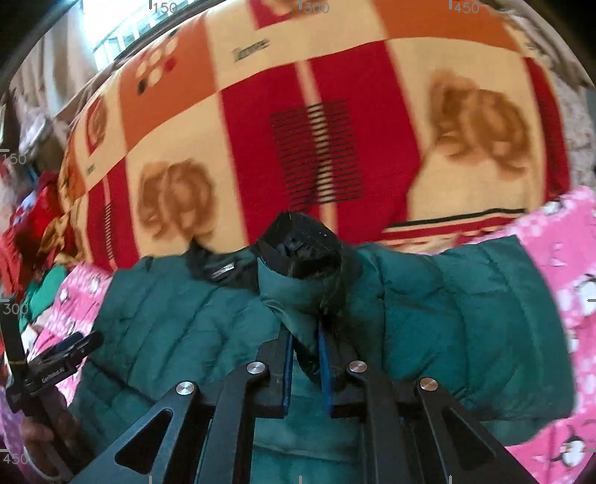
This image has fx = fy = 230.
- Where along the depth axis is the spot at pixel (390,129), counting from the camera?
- 9.4 inches
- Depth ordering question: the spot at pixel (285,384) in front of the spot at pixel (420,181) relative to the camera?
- yep
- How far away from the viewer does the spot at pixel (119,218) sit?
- 15.5 inches
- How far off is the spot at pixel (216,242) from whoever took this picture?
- 13.3 inches
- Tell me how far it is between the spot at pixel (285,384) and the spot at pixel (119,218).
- 21.1 inches
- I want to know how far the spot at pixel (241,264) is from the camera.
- 11.2 inches
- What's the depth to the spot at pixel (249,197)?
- 12.0 inches
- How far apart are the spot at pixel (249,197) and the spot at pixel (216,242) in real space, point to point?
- 3.5 inches
